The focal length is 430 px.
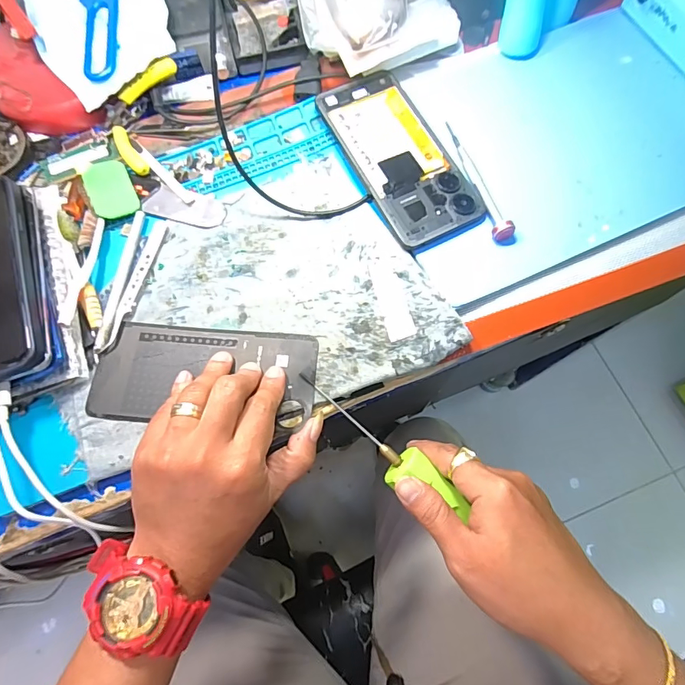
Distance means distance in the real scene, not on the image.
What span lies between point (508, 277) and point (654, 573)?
1237 millimetres

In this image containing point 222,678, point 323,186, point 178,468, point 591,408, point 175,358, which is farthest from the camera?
point 591,408

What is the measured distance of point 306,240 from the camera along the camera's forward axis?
359 millimetres

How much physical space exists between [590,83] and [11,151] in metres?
0.529

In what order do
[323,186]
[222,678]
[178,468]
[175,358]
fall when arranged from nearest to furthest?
1. [178,468]
2. [175,358]
3. [323,186]
4. [222,678]

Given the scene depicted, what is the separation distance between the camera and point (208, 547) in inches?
10.37

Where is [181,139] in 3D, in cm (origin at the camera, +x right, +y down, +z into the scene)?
(-14.8, -18.6, 39.7)

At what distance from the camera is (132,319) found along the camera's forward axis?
1.115 ft

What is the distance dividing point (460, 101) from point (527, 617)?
407mm

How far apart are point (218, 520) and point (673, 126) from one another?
19.03 inches

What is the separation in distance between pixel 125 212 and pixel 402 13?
0.279 metres

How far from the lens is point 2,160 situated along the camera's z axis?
1.265ft

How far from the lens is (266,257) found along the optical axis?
1.167 ft

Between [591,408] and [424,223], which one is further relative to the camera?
[591,408]

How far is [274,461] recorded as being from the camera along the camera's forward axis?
29.6cm

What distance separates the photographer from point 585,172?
1.208ft

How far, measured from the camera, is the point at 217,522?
0.852 ft

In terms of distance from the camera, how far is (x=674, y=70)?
0.393m

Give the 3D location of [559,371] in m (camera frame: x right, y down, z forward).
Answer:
(0.609, 0.081, 1.214)

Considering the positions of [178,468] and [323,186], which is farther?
[323,186]

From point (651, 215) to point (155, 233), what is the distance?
1.325 ft

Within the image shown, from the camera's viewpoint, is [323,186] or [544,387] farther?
[544,387]

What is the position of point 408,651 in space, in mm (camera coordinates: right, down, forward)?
(70, 327, 457)
